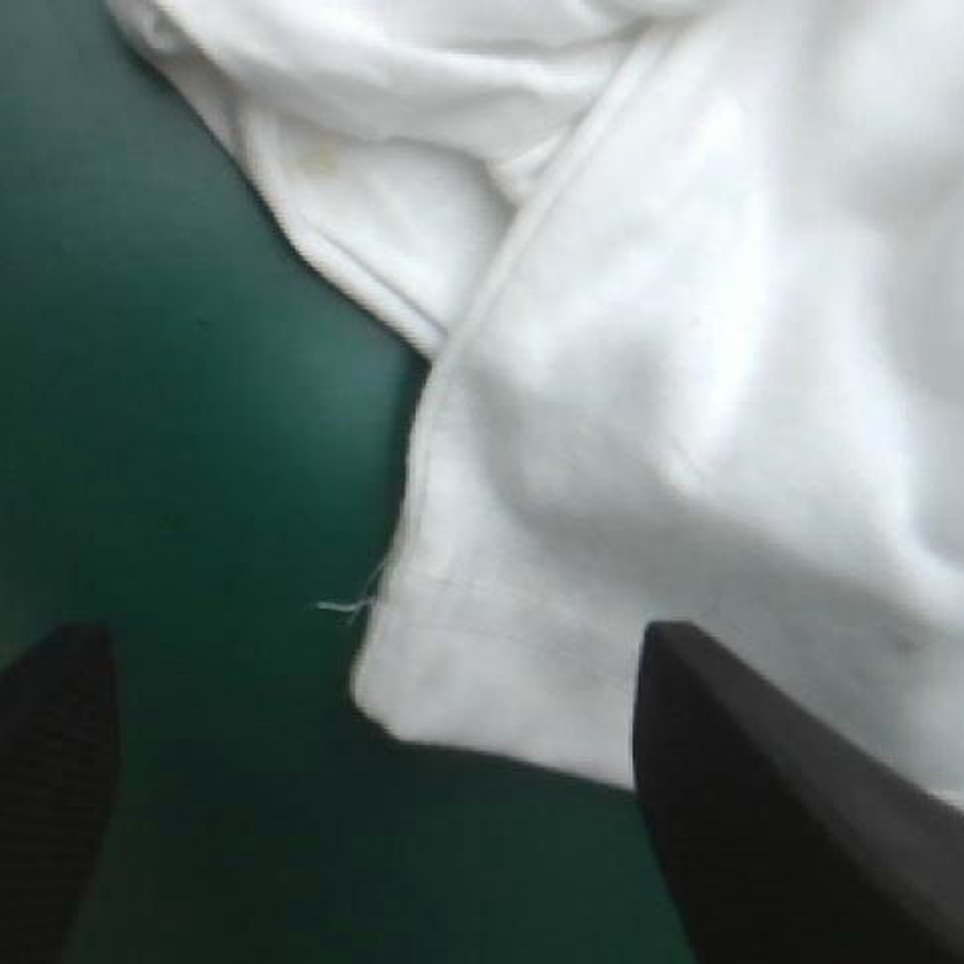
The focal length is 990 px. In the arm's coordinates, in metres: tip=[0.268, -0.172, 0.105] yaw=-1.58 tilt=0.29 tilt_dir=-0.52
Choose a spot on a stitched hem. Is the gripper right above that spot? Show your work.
Stitched hem: at (515, 603)
Where the gripper would land: (356, 619)
Error right in the image ≈ 0.024 m
Error up in the image ≈ 0.001 m
Image right, in the arm's axes = (cos(yaw), sin(yaw)) = (cos(-1.58), sin(-1.58)) = (-0.009, -1.000)
Image up, in the arm's axes = (-sin(yaw), cos(yaw)) = (1.000, -0.009)
Move = error right × image right + error up × image up = 0.024 × (-0.009, -1.000) + 0.001 × (1.000, -0.009) = (0.001, -0.024) m
Target = tip + move = (0.268, -0.172) + (0.001, -0.024) = (0.269, -0.196) m
Length of the move = √(0.001² + (-0.024)²) = 0.024 m
Lined up (within 0.02 m)? 0.024 ≥ 0.02, so no
